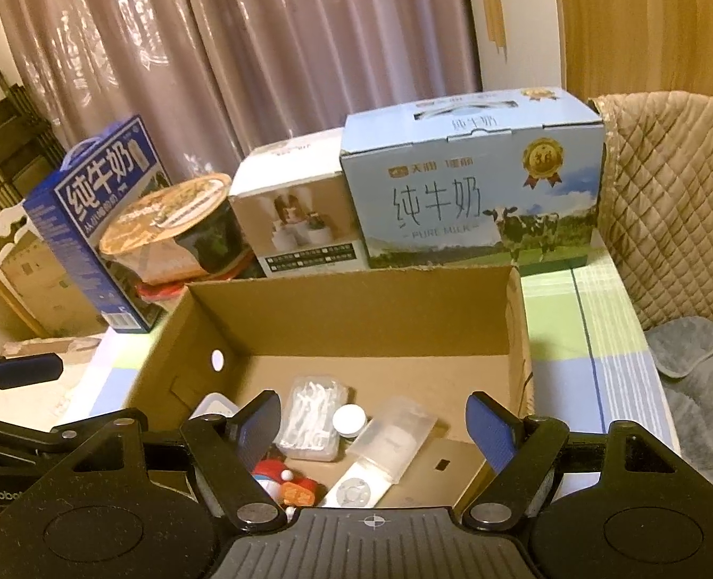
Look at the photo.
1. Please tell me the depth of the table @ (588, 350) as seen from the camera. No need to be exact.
Its depth is about 14 inches.
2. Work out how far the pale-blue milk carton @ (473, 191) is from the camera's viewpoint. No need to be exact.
That's 15 inches.
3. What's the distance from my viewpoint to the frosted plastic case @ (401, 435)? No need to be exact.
Close to 13 inches.
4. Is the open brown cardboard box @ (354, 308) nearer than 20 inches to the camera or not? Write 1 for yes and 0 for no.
1
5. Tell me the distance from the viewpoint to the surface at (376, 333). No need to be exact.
Its depth is about 16 inches.
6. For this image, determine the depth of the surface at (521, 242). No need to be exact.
17 inches or so.
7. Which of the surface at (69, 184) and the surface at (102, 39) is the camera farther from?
The more distant is the surface at (102, 39).
